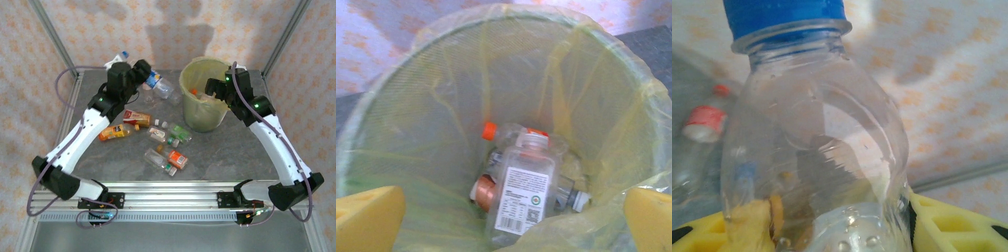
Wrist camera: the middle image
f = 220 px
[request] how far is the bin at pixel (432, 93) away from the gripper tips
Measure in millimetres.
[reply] 204 millimeters
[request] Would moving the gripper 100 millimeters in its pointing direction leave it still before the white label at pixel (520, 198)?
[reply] yes
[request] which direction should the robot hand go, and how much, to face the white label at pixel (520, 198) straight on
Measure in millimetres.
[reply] 8 millimeters right / 159 millimeters down
